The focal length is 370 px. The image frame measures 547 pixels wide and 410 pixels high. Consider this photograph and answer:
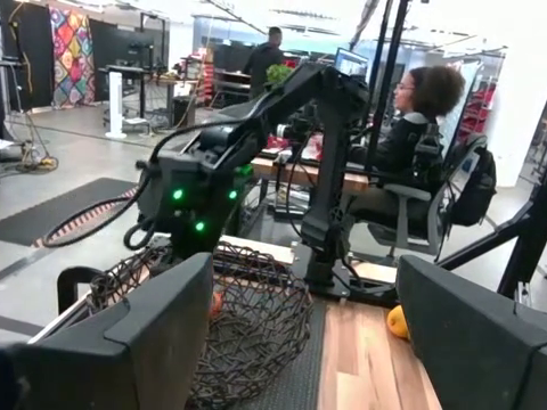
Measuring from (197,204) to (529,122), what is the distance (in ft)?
18.43

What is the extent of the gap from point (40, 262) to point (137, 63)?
160.50 inches

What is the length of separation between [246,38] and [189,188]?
18.186ft

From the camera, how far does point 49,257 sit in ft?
7.55

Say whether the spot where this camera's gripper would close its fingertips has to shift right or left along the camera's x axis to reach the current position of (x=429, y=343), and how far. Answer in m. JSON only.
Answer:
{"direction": "right", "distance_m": 0.025}

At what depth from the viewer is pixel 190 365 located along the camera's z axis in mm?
87

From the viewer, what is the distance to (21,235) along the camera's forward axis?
8.265 feet

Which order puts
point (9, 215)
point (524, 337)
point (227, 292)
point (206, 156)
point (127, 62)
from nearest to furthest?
point (524, 337), point (206, 156), point (227, 292), point (9, 215), point (127, 62)

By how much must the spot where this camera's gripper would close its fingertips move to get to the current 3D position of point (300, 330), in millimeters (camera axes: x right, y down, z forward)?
(32, 183, 484)

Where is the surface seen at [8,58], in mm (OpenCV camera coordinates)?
(-2632, -1455, 3678)

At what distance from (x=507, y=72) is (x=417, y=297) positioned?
5.74 m

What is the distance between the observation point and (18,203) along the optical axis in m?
2.96

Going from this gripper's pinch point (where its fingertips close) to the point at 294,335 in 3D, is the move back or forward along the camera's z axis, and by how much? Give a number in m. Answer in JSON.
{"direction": "forward", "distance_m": 0.493}

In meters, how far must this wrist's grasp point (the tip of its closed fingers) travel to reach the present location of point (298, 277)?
0.66

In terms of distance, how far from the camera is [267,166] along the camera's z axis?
5.780ft

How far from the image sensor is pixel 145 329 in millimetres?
64

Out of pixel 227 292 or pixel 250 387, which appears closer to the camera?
pixel 250 387

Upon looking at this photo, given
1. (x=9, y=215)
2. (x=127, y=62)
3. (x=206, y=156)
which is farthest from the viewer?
(x=127, y=62)

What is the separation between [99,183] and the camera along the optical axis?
359.6 centimetres

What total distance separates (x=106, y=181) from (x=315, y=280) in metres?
3.40

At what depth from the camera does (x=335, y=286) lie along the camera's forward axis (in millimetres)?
742

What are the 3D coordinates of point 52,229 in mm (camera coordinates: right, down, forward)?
(-1574, 175, 2639)

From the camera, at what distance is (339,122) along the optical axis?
0.58m

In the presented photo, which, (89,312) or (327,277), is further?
(327,277)

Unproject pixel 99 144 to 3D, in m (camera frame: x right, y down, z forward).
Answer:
(-2.277, -0.799, 4.859)

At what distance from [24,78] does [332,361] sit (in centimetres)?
469.2
